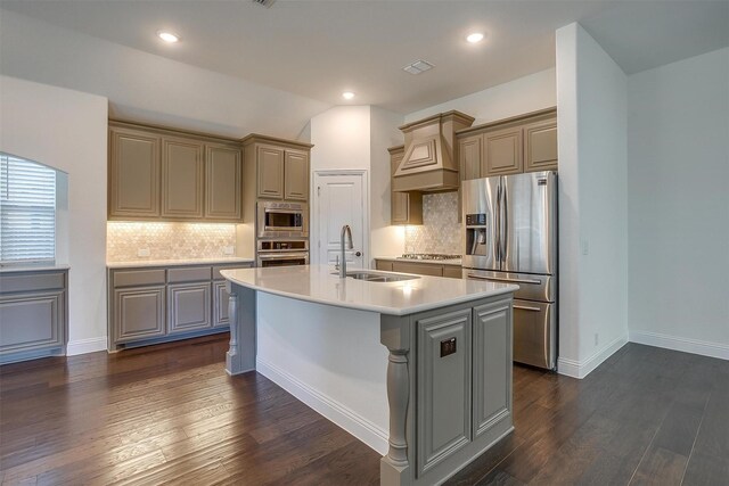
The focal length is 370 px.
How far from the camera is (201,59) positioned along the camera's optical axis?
3.95m

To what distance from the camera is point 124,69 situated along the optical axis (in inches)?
153

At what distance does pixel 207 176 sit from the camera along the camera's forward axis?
16.2ft

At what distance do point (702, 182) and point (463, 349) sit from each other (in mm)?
3611

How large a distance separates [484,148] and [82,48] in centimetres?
425

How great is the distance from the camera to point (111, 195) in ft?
13.8

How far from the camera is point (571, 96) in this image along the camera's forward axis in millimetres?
3242

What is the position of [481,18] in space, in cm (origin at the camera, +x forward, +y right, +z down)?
(315, 100, -192)

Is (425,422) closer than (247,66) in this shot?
Yes

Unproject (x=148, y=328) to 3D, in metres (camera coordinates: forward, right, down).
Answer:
(4.16, -2.43, 0.96)

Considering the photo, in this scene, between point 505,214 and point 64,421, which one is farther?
point 505,214

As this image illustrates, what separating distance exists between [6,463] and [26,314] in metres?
2.10

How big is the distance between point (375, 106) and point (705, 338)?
15.5 ft

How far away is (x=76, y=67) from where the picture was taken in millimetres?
3703

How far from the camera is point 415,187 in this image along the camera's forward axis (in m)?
4.86

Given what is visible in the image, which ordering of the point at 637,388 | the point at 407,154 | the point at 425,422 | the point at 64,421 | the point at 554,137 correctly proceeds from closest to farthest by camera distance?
the point at 425,422 < the point at 64,421 < the point at 637,388 < the point at 554,137 < the point at 407,154

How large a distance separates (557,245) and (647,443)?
1.65 m

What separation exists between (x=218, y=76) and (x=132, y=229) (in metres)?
2.14

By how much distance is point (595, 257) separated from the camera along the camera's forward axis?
3484 mm

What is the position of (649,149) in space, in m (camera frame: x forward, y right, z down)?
(4.07, 3.15, -1.03)

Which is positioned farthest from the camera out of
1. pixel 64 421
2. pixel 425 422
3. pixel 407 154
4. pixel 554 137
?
pixel 407 154

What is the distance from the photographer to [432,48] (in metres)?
3.67

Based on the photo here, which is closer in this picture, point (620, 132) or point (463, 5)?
point (463, 5)
